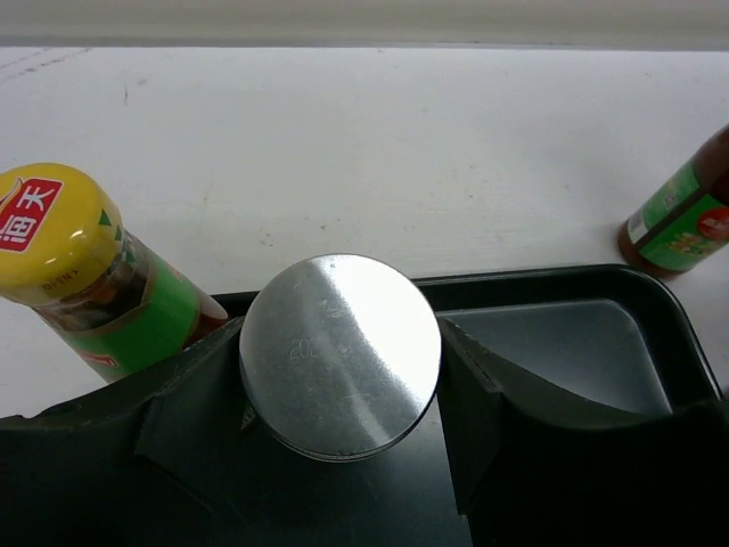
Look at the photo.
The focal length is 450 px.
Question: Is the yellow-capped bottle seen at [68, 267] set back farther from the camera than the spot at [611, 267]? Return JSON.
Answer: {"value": false}

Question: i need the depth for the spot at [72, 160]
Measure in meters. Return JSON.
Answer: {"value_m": 0.346}

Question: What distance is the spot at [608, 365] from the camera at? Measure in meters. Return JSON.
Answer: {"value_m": 0.281}

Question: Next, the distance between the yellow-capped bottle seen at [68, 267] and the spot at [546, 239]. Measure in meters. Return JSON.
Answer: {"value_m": 0.304}

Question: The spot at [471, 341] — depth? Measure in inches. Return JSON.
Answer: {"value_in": 4.6}

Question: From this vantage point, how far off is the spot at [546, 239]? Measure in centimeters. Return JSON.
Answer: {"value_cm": 32.3}

